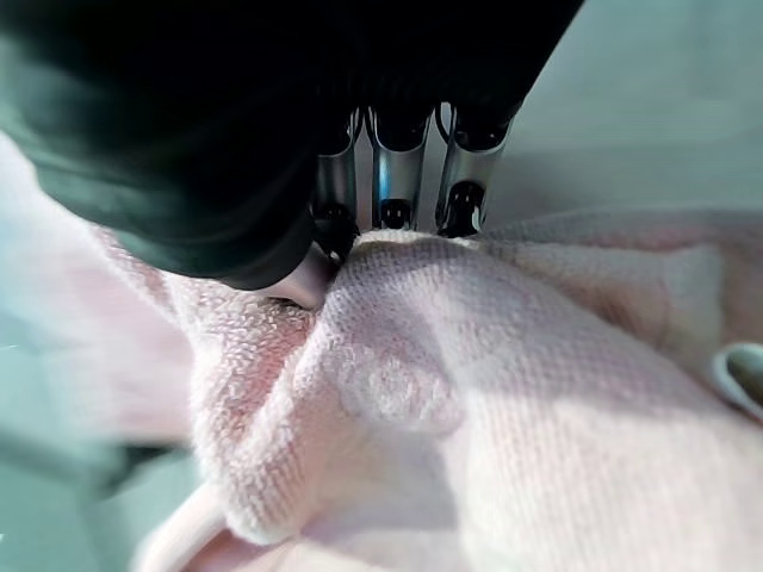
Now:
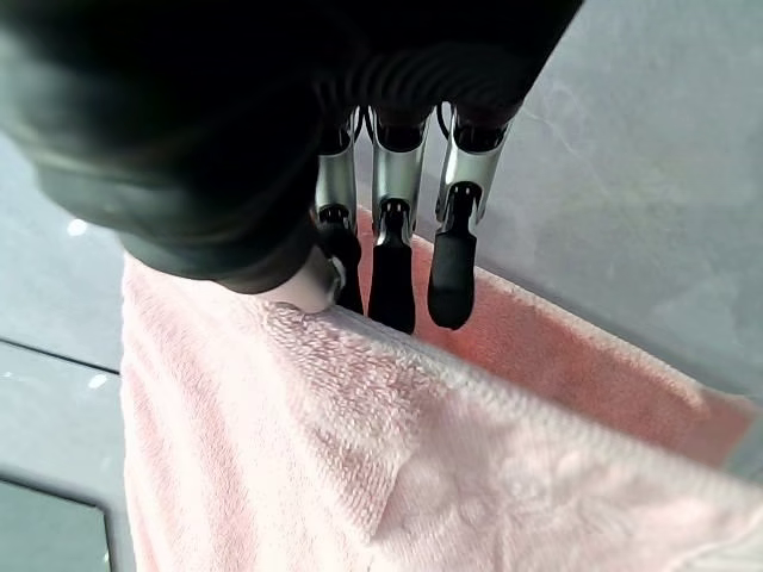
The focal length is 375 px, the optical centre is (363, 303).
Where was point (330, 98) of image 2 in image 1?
on the gripper
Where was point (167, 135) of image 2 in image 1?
on the gripper
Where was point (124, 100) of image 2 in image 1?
on the gripper
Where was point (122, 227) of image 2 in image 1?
on the gripper
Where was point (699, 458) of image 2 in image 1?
out of view
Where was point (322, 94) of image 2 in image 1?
on the gripper
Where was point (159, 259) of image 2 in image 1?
on the gripper
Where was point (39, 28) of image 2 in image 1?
on the gripper
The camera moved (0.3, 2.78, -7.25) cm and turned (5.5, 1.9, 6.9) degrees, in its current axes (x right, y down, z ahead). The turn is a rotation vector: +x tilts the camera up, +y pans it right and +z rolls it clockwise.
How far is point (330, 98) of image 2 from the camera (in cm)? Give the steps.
Same point in image 1: it moves with the camera, so can't triangulate
Depth by eye ≈ 6.9 cm
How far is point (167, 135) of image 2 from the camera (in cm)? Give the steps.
Same point in image 1: it moves with the camera, so can't triangulate
Depth by eye ≈ 4.9 cm
